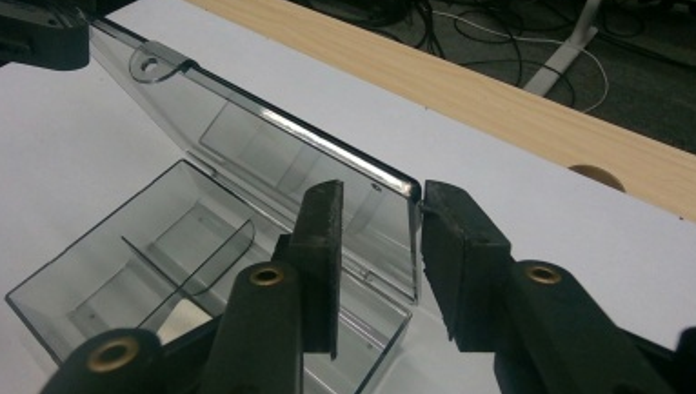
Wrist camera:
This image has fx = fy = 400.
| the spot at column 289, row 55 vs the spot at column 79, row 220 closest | The spot at column 79, row 220. |
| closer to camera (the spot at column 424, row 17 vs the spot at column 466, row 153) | The spot at column 466, row 153. |
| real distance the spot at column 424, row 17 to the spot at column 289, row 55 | 132 centimetres. |
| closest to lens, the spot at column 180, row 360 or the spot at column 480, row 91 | The spot at column 180, row 360. |
